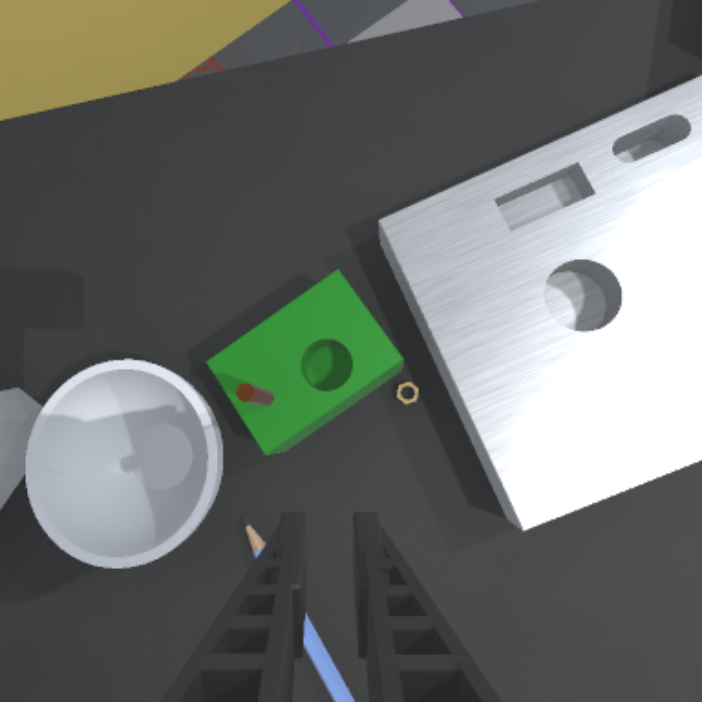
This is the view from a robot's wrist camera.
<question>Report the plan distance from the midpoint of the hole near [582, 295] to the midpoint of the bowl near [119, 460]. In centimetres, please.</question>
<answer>21</answer>
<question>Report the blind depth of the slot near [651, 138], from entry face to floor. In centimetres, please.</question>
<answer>2</answer>
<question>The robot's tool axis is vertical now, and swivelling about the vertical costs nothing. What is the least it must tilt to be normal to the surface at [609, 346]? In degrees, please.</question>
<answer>0</answer>
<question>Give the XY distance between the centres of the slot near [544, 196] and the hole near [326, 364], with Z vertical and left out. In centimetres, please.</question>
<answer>12</answer>
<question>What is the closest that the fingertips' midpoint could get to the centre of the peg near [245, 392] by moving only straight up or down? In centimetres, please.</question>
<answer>6</answer>
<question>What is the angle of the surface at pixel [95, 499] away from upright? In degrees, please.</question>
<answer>33</answer>
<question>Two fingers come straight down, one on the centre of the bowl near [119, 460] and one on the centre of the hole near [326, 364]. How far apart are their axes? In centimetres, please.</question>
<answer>10</answer>
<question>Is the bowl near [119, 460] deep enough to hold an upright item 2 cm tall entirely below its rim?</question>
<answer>Yep</answer>
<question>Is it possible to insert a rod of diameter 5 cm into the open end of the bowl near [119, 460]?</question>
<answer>Yep</answer>
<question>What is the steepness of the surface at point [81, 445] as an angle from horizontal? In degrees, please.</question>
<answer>59</answer>
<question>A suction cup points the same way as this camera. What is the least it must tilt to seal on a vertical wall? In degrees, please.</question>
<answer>80</answer>
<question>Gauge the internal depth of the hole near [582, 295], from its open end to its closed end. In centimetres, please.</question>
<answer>2</answer>
